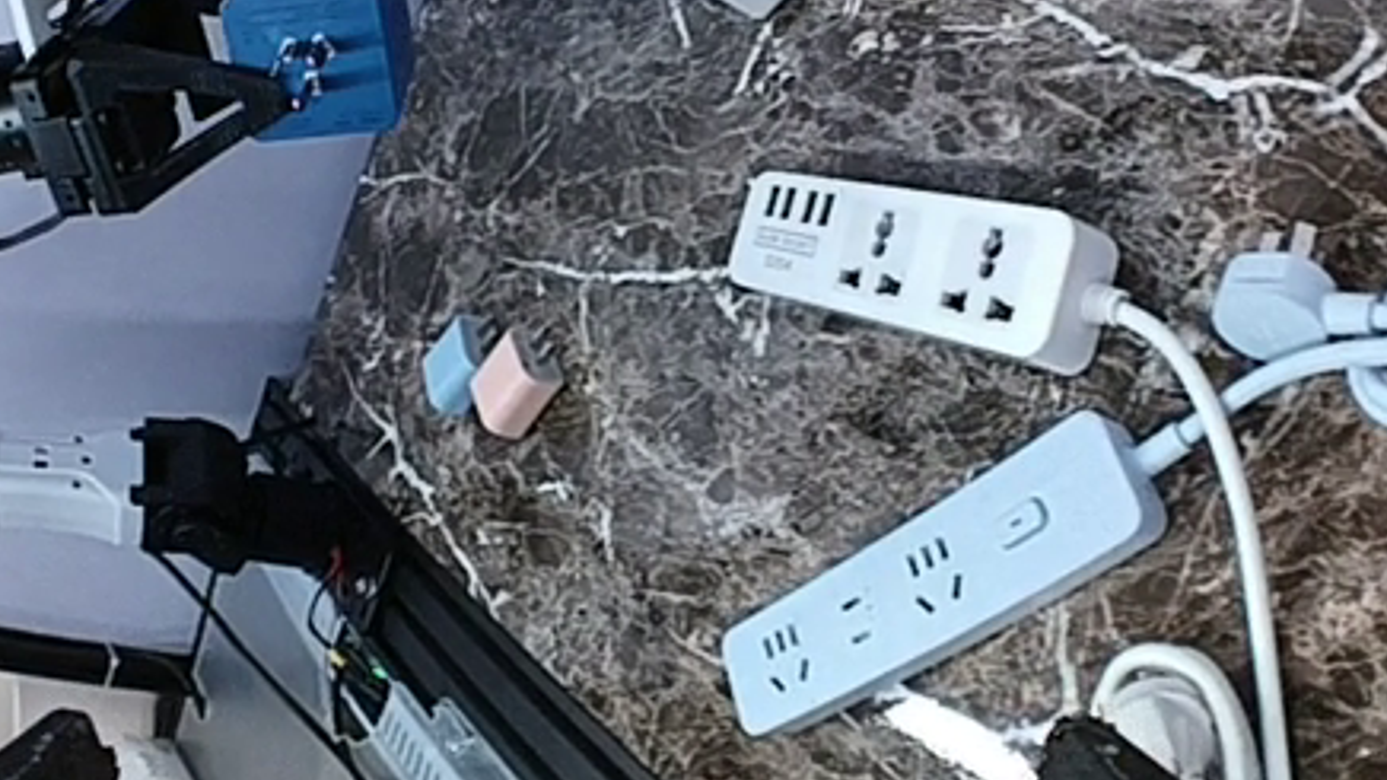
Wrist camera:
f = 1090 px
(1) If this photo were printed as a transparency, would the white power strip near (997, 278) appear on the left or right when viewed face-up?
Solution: right
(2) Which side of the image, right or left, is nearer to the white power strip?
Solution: right
